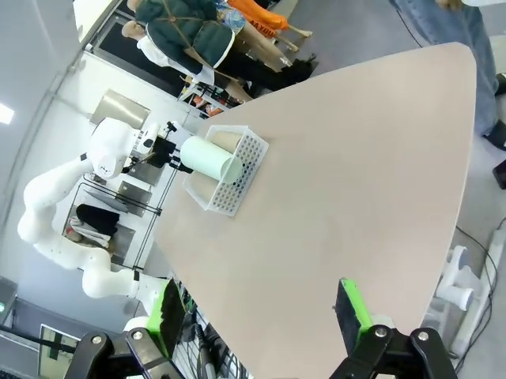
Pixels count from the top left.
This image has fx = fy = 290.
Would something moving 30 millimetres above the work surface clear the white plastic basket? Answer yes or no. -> no
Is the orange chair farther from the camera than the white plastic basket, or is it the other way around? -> the orange chair
